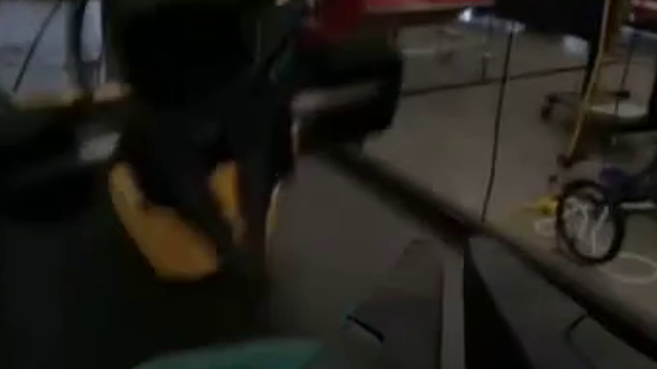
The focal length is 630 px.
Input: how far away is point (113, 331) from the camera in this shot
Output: 16.5 inches
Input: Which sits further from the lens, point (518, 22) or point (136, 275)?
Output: point (518, 22)
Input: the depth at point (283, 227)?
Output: 21.8 inches
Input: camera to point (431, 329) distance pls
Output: 2.8 inches
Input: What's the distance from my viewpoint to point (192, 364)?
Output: 12.2 inches
